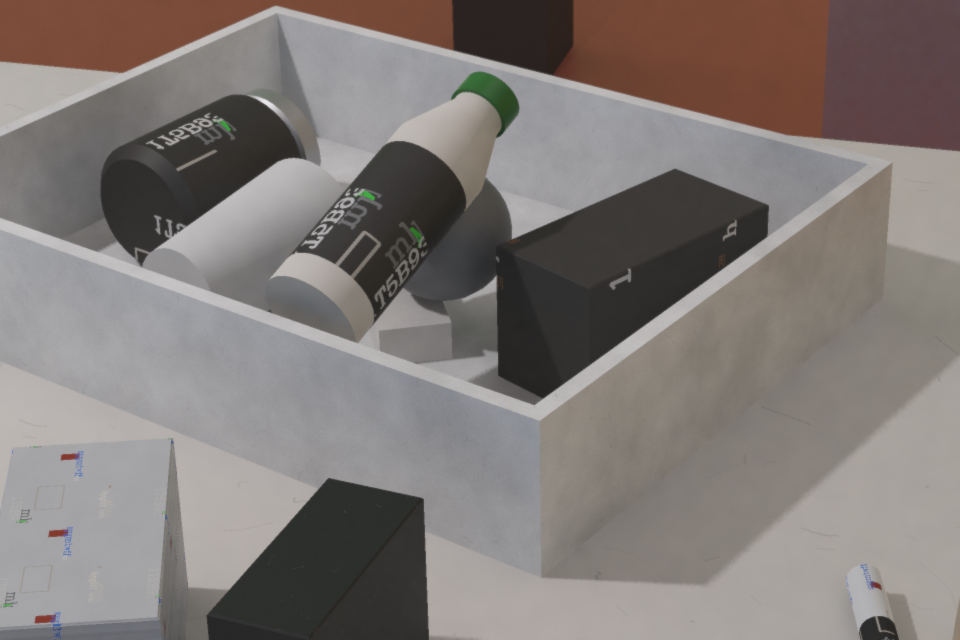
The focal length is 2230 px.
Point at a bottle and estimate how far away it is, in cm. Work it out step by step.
Pixel: (393, 213)
Edge pixels: (360, 174), (440, 241)
Size in pixels = √((440 - 360)² + (241 - 174)²) = 104 px
Real size ≈ 4.7 cm
Depth = focal length × real size / size in pixels = 2230 × 4.7 / 104 = 100.8 cm
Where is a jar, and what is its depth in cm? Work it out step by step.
Pixel: (198, 165)
Edge pixels: (105, 218), (301, 112)
Size in pixels = √((301 - 105)² + (218 - 112)²) = 223 px
Real size ≈ 11.9 cm
Depth = focal length × real size / size in pixels = 2230 × 11.9 / 223 = 119.0 cm
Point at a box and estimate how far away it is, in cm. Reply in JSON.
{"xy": [612, 272], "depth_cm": 100.0}
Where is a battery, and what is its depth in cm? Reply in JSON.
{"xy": [870, 604], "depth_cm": 87.3}
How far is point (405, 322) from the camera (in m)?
1.068
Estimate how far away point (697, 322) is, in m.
0.970
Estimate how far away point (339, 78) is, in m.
1.286
